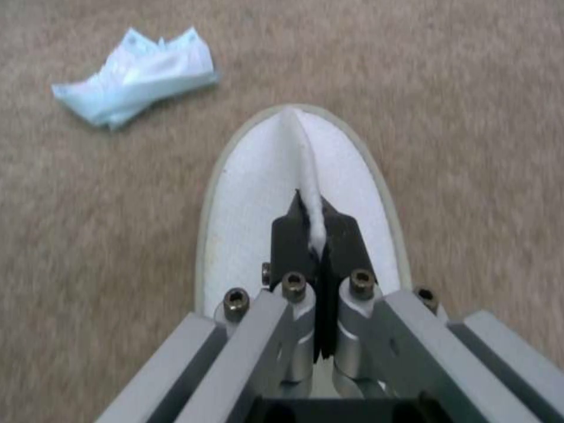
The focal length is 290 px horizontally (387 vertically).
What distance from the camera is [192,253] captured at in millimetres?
183

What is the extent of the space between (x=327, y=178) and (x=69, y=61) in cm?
29.1

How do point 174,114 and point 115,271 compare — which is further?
point 174,114

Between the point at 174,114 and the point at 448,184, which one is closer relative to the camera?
the point at 448,184

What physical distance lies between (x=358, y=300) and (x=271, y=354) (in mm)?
33

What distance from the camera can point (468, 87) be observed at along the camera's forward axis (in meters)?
0.245

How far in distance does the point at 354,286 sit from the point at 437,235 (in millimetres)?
118

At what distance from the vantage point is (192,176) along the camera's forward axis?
0.213 m

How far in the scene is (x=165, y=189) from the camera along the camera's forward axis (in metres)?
0.208

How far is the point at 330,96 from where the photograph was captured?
0.817 ft

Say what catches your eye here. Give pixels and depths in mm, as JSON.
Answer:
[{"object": "mask", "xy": [137, 76], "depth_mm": 244}]

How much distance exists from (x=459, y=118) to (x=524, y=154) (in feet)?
0.155

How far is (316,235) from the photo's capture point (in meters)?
0.111

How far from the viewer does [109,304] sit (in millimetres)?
169

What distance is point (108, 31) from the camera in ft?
1.049

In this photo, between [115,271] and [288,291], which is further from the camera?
[115,271]

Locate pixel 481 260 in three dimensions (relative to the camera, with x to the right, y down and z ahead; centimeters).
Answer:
(11.9, 2.2, 17.1)

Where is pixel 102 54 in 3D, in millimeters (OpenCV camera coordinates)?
(-187, -123, 298)
